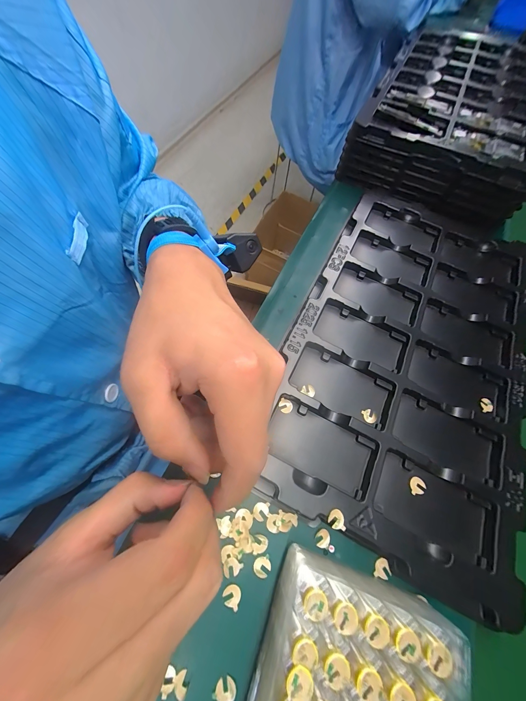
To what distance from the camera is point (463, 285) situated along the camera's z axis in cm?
43.0

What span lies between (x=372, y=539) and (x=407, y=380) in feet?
0.638

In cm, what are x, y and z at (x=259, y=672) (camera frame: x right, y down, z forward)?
(-0.3, 28.1, 21.7)

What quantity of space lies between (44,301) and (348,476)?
0.337 meters

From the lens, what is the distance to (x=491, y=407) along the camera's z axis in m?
0.341

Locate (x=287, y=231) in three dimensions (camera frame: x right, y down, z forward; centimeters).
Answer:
(11.6, -57.1, 119.2)

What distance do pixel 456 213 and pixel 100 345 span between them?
2.131ft

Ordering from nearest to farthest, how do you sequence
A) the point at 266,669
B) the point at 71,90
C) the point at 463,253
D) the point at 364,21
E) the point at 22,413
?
the point at 71,90
the point at 22,413
the point at 266,669
the point at 463,253
the point at 364,21

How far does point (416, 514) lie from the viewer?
0.283m

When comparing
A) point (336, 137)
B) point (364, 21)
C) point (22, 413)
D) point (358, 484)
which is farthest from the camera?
point (336, 137)

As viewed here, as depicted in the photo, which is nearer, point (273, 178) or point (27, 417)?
point (27, 417)

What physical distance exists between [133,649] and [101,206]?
0.906ft

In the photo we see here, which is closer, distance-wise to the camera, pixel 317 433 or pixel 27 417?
pixel 27 417

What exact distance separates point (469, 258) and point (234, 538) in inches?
24.04

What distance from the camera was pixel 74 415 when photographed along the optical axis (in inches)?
9.28

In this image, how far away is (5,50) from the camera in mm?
138

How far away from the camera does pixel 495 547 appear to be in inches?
10.59

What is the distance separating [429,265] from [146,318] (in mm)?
485

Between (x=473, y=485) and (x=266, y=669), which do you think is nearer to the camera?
(x=266, y=669)

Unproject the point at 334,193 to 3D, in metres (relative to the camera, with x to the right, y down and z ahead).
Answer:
(0.152, -0.331, 0.525)

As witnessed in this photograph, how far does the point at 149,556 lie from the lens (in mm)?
102

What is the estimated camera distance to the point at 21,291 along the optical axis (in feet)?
0.544

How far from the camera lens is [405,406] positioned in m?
0.333
